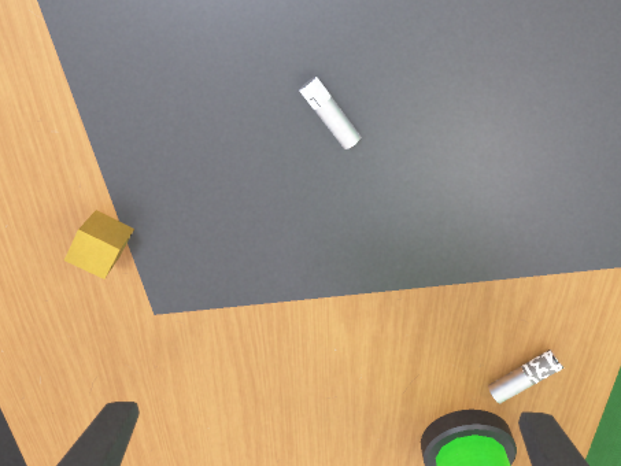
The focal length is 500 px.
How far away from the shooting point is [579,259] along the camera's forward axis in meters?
0.386

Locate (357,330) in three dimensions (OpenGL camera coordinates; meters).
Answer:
(0.041, -0.084, -0.428)

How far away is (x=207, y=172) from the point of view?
359mm

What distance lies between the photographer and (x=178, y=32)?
1.028ft

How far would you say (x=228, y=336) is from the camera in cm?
43.5

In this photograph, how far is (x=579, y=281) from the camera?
15.61 inches

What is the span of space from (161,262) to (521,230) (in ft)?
0.926

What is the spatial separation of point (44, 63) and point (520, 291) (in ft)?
1.267

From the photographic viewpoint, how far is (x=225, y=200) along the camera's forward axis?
0.370 m

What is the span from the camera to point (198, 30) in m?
0.313

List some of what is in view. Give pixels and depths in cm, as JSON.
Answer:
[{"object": "battery", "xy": [329, 113], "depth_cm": 32.1}, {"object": "cube", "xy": [99, 244], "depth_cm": 35.6}]

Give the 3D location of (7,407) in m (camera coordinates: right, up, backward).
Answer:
(-0.288, -0.167, -0.486)

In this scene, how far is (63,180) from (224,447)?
12.02 inches

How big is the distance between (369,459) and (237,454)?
13.5 centimetres

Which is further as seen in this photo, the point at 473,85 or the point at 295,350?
the point at 295,350

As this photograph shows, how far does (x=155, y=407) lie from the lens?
481mm
